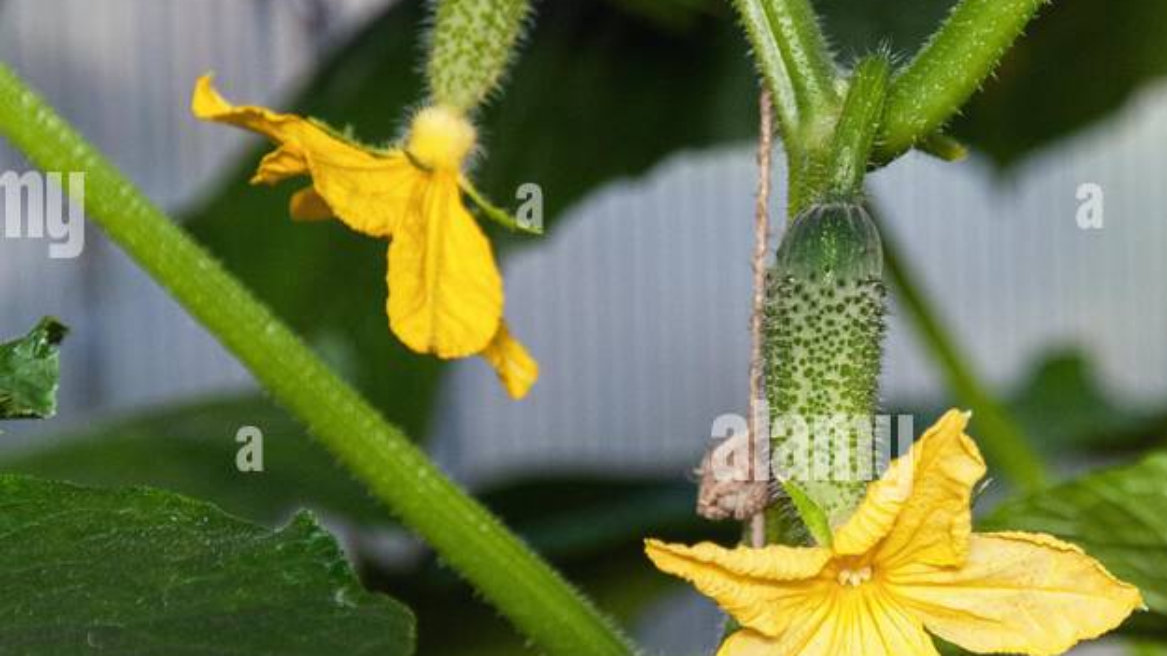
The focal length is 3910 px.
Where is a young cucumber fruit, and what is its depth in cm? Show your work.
Pixel: (826, 352)
Edge pixels: (829, 199), (831, 524)
Apparent size = √((831 - 829)² + (524 - 199)²) = 325 px
Real size ≈ 3.4 cm
Depth = focal length · real size / apparent size = 3910 · 3.4 / 325 = 40.9 cm
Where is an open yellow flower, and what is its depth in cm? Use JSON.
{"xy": [876, 636], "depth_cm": 39.7}
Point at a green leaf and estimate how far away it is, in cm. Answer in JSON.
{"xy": [1166, 524], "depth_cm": 49.3}
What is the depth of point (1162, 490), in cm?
49.4
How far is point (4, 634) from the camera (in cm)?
41.0
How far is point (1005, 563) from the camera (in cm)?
39.4
